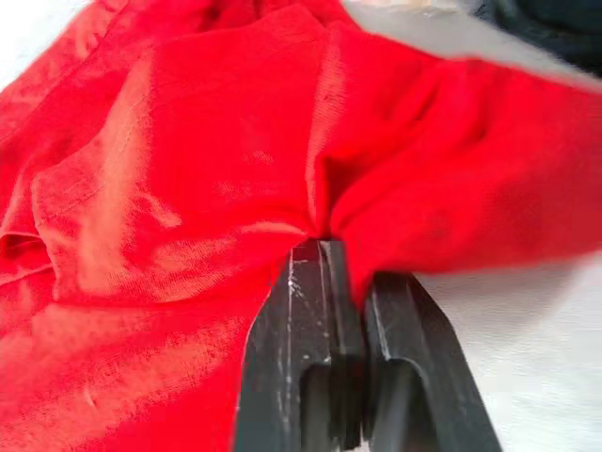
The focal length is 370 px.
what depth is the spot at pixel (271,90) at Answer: The spot at pixel (271,90) sits about 10.1 cm away.
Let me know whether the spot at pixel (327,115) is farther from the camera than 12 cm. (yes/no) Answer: No
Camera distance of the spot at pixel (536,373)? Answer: I'd estimate 8.4 cm.
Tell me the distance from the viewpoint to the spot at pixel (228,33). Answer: Estimated at 13.0 cm.
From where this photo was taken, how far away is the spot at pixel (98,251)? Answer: Its depth is about 11.4 cm.
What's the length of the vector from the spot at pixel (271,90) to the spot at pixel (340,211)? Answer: ~3.9 cm
